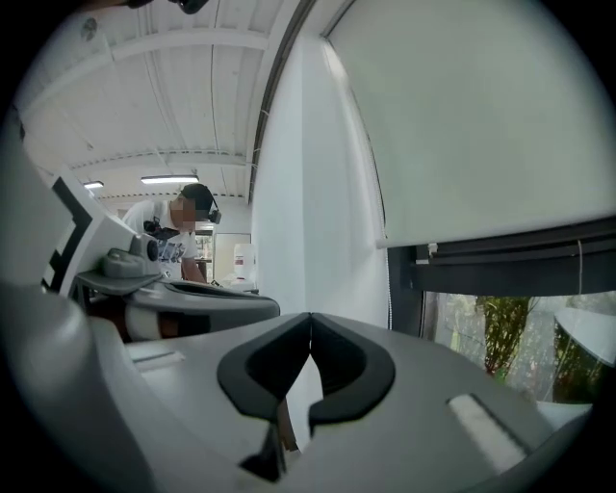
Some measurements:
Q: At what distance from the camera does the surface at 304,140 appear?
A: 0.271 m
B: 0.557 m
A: A
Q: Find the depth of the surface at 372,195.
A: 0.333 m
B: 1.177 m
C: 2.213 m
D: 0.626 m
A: A
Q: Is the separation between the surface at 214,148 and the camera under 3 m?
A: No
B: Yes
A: B
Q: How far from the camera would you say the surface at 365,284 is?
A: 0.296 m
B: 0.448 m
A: A
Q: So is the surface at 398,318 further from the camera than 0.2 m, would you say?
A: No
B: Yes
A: B
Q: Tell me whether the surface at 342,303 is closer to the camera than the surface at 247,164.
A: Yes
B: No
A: A
